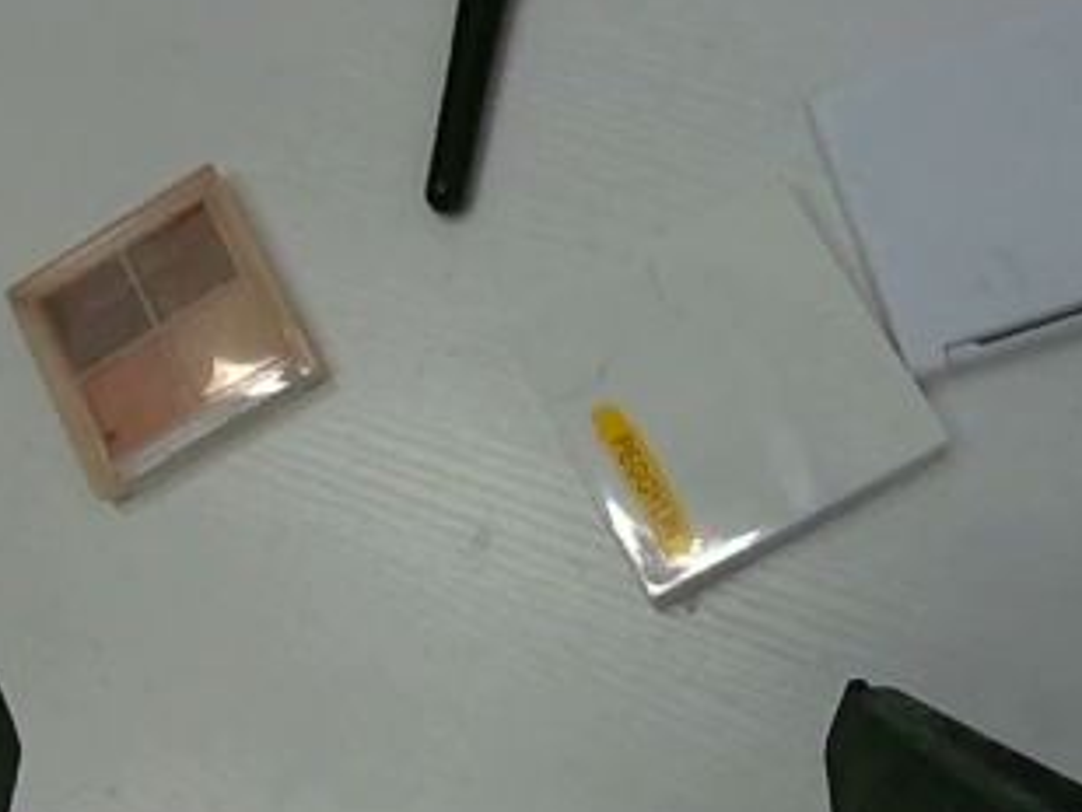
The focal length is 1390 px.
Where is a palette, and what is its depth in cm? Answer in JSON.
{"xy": [162, 330], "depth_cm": 36.3}
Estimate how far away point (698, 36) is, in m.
0.347
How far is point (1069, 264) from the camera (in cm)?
30.5
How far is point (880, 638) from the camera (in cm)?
30.9
